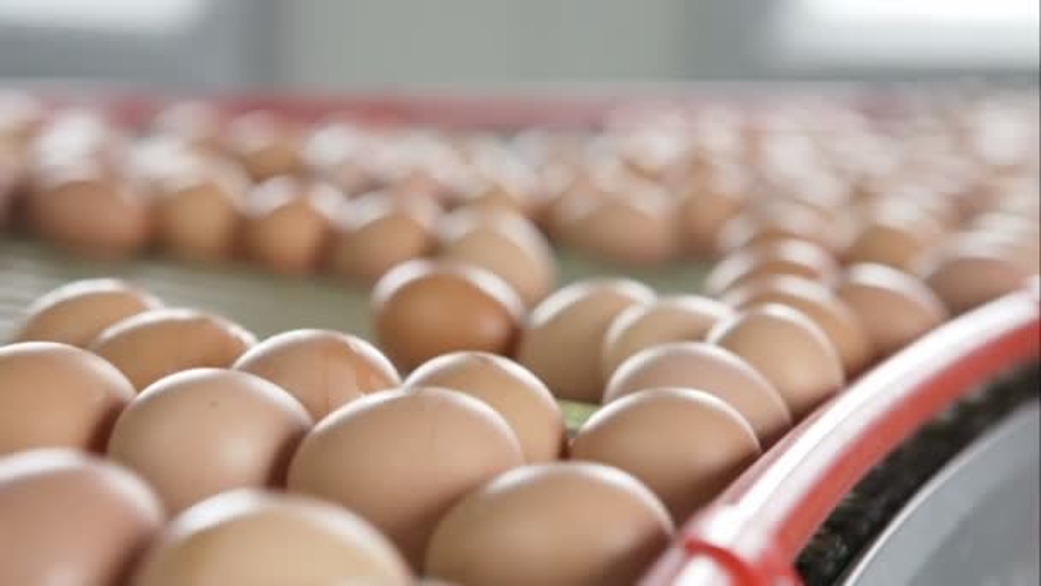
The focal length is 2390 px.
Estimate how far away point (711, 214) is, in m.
1.261
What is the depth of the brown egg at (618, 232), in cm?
120.7
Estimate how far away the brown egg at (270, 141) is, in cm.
144.7
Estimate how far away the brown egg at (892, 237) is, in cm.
105.8
